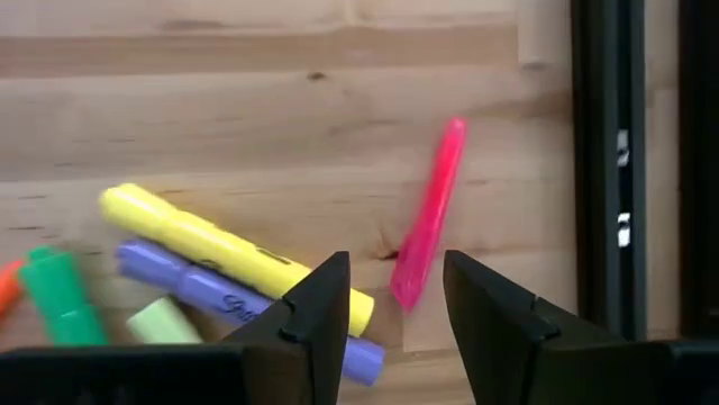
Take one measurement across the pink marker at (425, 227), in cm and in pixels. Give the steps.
True size ≈ 9.3 cm
Endpoints: (400, 304), (461, 119)
Apparent size = √((461 - 400)² + (304 - 119)²) = 195 px
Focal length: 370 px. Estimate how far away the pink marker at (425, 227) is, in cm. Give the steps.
Distance = focal length · true size / apparent size = 370 · 9.3 / 195 = 17.6 cm
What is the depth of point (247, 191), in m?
0.169
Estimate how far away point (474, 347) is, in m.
0.082
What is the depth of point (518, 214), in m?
0.183
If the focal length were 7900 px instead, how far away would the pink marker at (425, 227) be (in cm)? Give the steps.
Distance = focal length · true size / apparent size = 7900 · 9.3 / 195 = 376.8 cm
